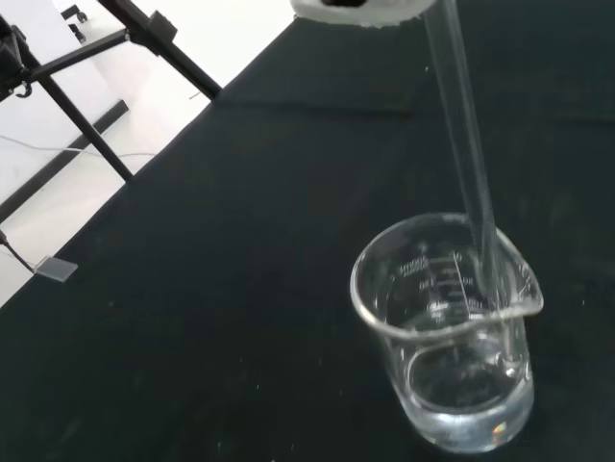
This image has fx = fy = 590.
depth of the surface at column 317, row 411
Answer in centimeters. A rough figure will do.

32 cm

Does the surface at column 19, row 240 or the surface at column 54, row 276 sit farther from the camera?

the surface at column 19, row 240

Estimate the distance from the camera to the surface at column 336, row 310. Answer in centimeters. A rough figure will do.

37 cm

Would the surface at column 61, row 170 be farther from the viewpoint than the surface at column 127, row 237? True or false?

true

How far into the scene is the surface at column 470, row 438, counting from the camera (centimeters)? A rough figure will do.

27 cm

Not the pixel distance, the real one: how far is the surface at column 54, row 276 from the surface at column 61, row 170 (centimeters)? A rough figure will do.

193 cm

